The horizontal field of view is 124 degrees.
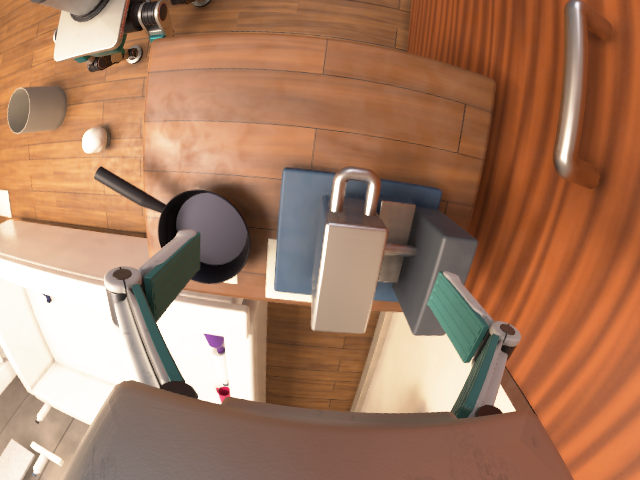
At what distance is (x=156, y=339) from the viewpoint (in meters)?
0.078

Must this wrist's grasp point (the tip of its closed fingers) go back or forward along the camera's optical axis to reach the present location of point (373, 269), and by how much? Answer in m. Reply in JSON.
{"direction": "forward", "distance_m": 0.144}

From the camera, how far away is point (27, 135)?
1.107 m

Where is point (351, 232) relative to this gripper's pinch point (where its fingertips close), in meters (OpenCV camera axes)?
(0.032, -0.026, 0.128)

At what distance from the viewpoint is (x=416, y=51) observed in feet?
3.094

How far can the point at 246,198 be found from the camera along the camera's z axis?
17.16 inches

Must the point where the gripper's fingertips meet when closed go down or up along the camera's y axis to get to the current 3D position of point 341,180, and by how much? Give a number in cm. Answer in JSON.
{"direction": "up", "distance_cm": 8.4}

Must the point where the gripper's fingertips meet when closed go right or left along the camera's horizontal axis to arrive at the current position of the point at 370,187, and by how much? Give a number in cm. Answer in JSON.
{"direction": "right", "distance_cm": 5.7}

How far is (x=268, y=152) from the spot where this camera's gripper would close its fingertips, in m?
0.290

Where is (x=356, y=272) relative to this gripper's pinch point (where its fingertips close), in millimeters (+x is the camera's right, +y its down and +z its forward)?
(39, 17, 145)

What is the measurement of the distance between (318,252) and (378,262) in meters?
0.079

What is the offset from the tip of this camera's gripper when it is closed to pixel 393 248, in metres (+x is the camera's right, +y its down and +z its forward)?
(0.095, -0.007, 0.205)

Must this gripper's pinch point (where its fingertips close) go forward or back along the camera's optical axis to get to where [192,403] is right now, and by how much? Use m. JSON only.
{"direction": "back", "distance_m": 0.127}

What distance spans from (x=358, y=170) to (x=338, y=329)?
0.616 ft

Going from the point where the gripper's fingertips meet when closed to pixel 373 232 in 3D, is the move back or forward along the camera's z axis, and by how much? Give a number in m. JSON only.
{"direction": "forward", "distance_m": 0.128}

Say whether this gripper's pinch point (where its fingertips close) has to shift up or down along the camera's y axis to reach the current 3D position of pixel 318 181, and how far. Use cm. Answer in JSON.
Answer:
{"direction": "up", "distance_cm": 10.0}

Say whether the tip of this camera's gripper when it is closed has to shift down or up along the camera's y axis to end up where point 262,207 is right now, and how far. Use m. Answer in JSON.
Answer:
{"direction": "up", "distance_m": 0.067}

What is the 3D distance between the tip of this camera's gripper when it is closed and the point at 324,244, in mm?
134

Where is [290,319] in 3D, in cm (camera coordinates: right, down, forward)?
(-16.1, 43.4, 157.0)
